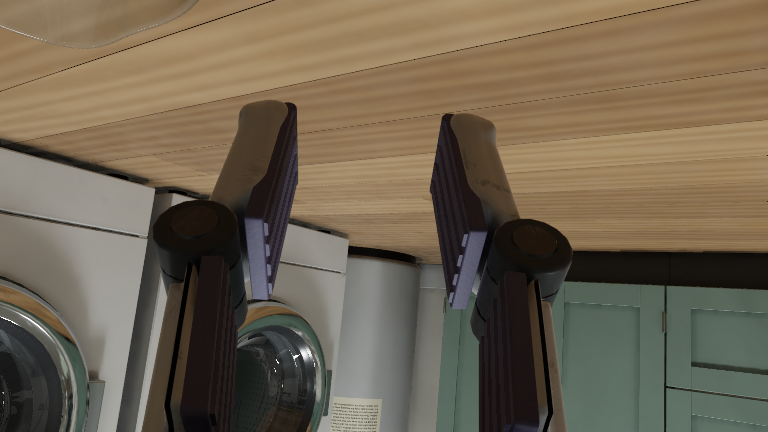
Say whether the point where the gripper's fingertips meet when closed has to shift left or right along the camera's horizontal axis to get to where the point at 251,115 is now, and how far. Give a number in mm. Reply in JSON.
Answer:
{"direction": "left", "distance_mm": 26}

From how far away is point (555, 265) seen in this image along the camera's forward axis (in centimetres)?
10.0

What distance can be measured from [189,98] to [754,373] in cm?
128.6

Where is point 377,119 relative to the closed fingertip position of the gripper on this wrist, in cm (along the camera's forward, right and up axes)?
(51.9, -0.3, 10.4)

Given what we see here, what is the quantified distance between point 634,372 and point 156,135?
47.36 inches

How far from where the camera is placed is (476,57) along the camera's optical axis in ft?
1.574

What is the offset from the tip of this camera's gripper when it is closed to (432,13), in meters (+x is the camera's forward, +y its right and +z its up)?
(0.281, 0.040, 0.142)

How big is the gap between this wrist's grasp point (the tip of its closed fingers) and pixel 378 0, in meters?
0.308

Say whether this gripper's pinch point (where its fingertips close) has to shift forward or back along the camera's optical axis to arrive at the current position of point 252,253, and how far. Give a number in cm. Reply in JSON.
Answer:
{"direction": "back", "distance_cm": 2.5}

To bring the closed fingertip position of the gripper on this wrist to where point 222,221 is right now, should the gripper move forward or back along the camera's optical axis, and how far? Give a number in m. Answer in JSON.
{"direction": "back", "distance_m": 0.035}

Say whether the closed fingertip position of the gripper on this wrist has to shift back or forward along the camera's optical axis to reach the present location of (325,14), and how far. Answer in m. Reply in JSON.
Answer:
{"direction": "forward", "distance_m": 0.296}

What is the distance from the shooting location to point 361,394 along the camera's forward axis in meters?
1.845

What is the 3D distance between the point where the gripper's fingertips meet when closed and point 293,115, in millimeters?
24

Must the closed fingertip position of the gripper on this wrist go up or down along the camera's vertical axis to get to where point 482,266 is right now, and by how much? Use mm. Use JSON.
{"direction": "down", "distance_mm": 19}

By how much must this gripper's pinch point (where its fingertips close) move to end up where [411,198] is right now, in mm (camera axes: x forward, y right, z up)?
(938, 57, 25)

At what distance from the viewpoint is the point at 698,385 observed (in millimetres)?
1286

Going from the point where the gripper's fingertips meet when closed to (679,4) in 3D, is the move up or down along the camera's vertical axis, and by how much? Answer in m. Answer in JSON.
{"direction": "up", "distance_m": 0.134}

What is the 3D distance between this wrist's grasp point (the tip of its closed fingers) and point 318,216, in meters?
1.257

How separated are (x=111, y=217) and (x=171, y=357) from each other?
1.074 meters

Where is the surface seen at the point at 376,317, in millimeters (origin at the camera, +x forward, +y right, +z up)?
(1898, -25, -343)
